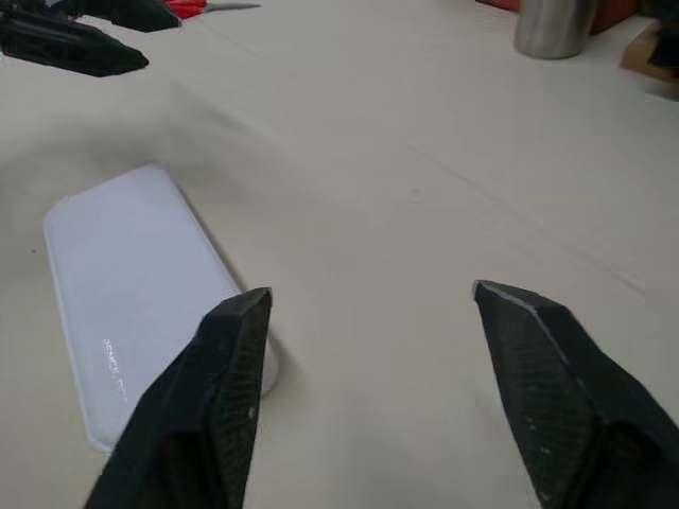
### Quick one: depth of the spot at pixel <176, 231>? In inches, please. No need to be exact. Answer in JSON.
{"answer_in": 11}

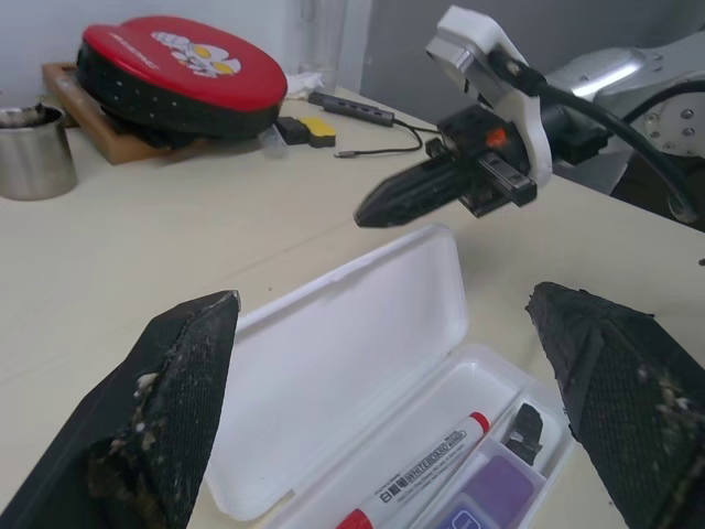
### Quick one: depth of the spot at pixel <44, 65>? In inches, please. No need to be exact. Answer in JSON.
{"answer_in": 21}

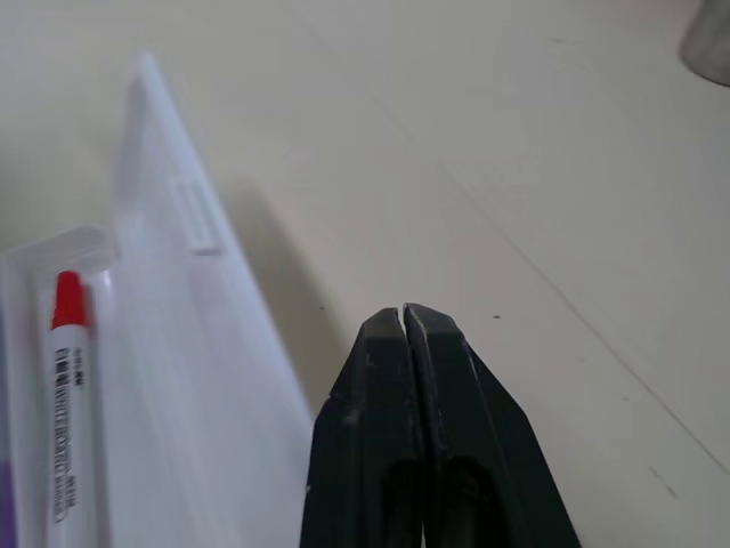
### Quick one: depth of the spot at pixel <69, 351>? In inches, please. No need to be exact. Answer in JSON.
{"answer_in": 7}

